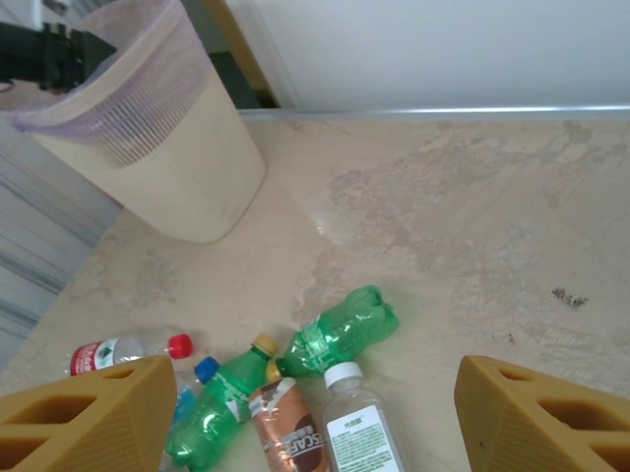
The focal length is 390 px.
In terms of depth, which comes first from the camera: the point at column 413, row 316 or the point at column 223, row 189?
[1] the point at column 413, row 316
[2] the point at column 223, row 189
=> [1]
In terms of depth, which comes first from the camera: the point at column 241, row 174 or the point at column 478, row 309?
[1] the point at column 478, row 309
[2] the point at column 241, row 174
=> [1]
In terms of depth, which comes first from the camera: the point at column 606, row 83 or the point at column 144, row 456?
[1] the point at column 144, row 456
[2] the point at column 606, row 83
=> [1]
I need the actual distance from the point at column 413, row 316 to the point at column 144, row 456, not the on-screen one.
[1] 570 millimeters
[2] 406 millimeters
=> [2]
